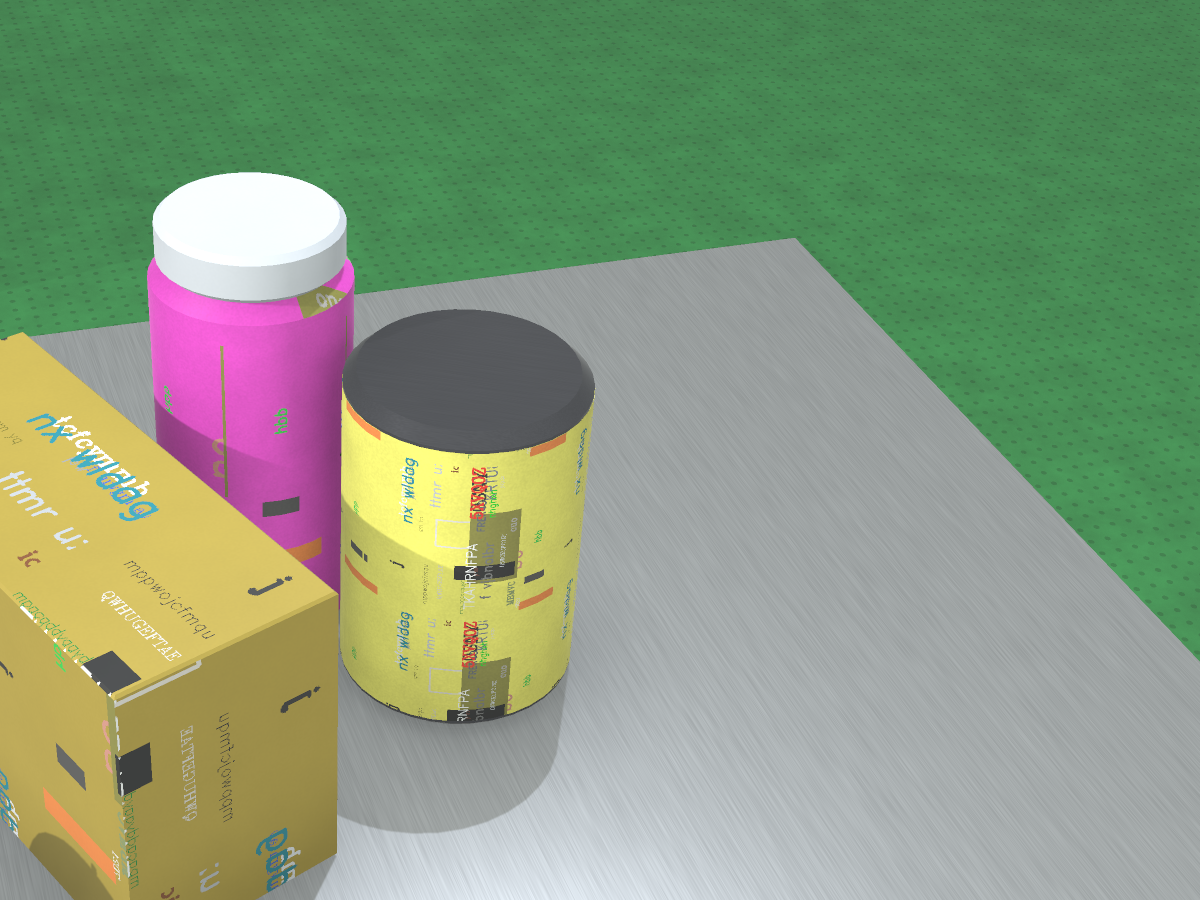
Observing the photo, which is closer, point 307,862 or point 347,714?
point 307,862

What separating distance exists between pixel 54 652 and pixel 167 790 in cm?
4.5

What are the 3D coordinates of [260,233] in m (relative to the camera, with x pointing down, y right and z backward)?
(-0.062, -0.097, -0.561)

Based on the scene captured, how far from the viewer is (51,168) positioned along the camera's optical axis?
266.7 cm

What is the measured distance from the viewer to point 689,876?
1.850 ft

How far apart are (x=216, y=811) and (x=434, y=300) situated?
34.5 centimetres

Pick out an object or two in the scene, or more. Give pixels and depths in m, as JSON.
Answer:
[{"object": "jar", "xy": [256, 351], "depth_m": 0.562}]

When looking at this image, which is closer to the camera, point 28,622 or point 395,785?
point 28,622

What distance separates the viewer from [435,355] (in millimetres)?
576

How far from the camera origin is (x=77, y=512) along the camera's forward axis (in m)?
0.523

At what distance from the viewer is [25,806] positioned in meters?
0.540

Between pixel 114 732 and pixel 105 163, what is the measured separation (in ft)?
7.657

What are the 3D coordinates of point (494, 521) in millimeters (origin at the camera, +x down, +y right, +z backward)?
(20, -30, -560)

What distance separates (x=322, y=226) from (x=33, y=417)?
0.098 m

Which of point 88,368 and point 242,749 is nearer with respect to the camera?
point 242,749

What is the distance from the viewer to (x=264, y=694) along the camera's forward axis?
1.652ft

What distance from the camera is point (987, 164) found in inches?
114.76

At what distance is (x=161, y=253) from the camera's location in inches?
22.05
